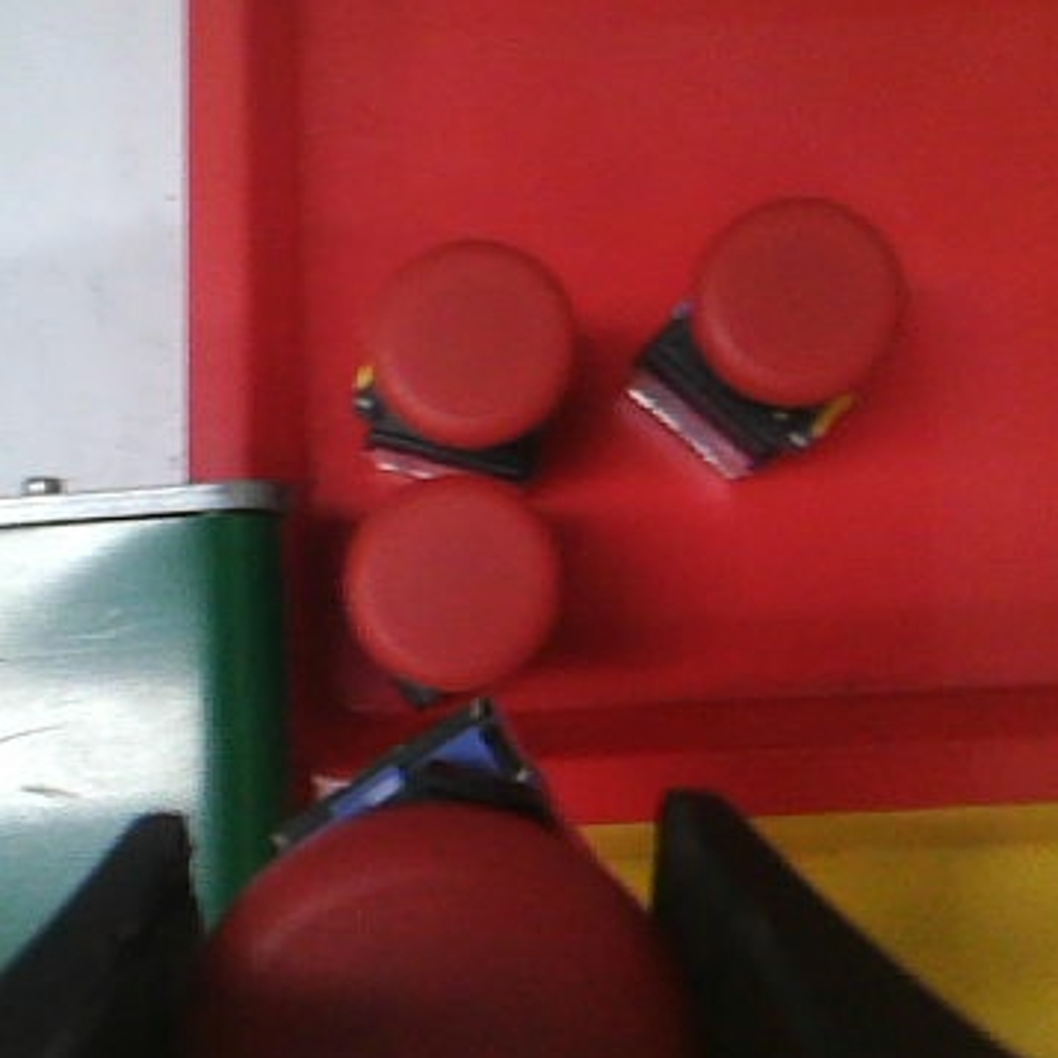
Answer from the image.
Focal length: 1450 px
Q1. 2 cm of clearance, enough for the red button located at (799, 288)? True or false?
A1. false

